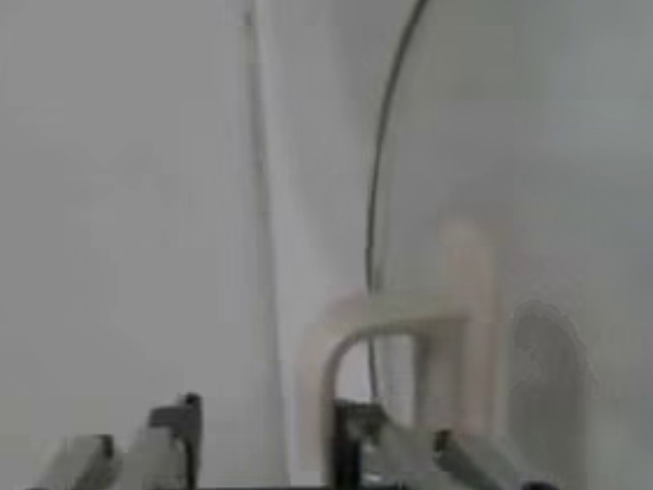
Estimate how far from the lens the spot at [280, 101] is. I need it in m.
0.48
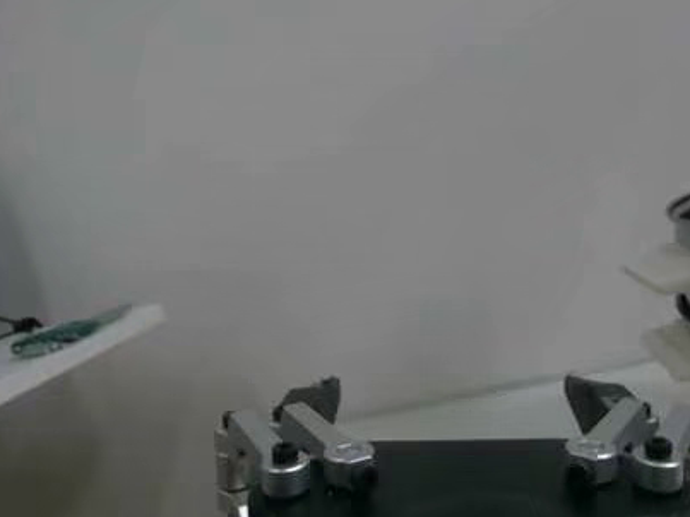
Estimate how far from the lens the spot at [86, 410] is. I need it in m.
0.79
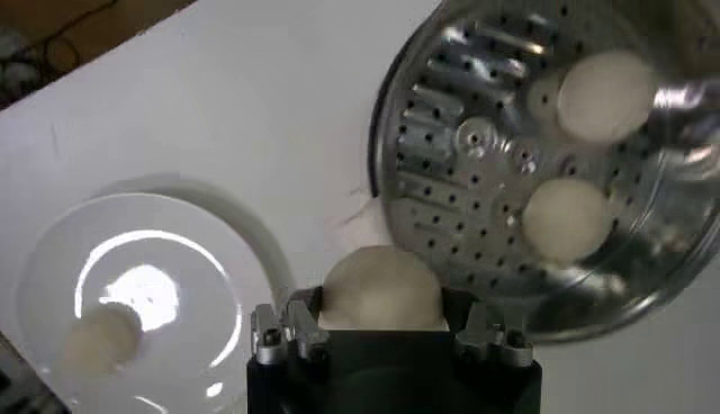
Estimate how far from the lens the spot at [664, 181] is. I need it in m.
0.35
